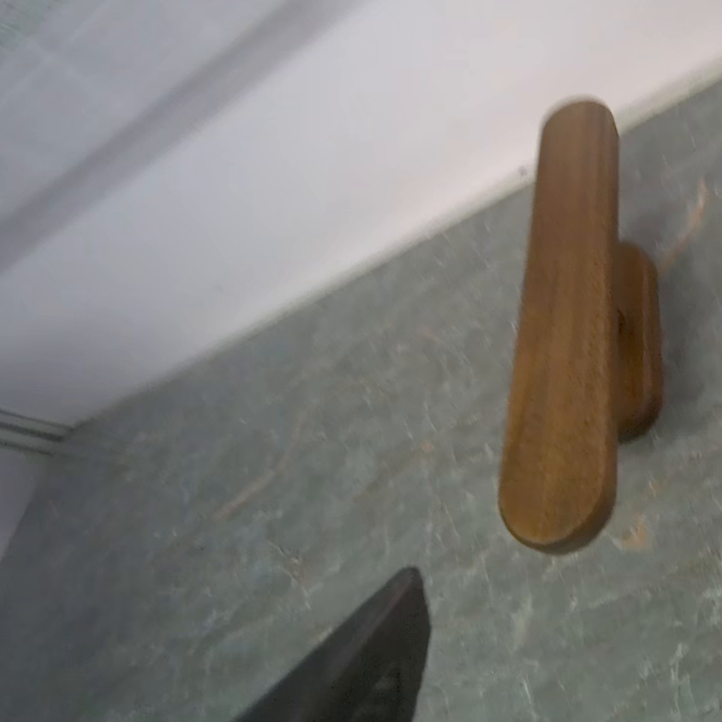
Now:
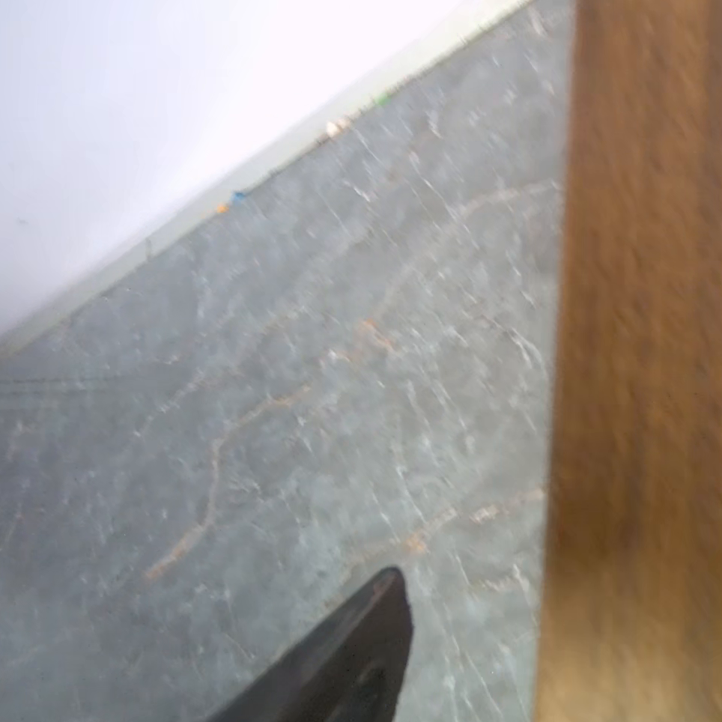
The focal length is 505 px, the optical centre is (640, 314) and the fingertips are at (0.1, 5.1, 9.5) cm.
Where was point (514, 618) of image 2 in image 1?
[480, 474]
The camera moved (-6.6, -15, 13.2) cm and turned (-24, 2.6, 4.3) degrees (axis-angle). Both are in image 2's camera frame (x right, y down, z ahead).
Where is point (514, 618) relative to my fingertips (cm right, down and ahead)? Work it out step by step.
Same point in image 1: (480, 474)
Lens distortion: small
Without the rotation = (480, 474) rotated by (24, -2.6, -4.3) degrees = (466, 270)
Parallax in y = 270 - 618 = -348 px
Pixels from centre = 270 - 314 = -44 px
Depth = (focal length × move down - pixels from centre × move ahead) / parallax = (505 × (-15) - (-44) × 13.2) / (-348) = (-7575 - (-580.8)) / (-348) = -6994.2 / (-348) = 20.1 cm
Right of the camera ≈ -5.0 cm
Down from the camera ≈ 11.3 cm
Offset = (right, down, depth) - fingertips = (-5.0, 11.3, 20.1) - (0.1, 5.1, 9.5) = (-5.1, 6.2, 10.6) cm
Would closing now pinch that exact spot? no
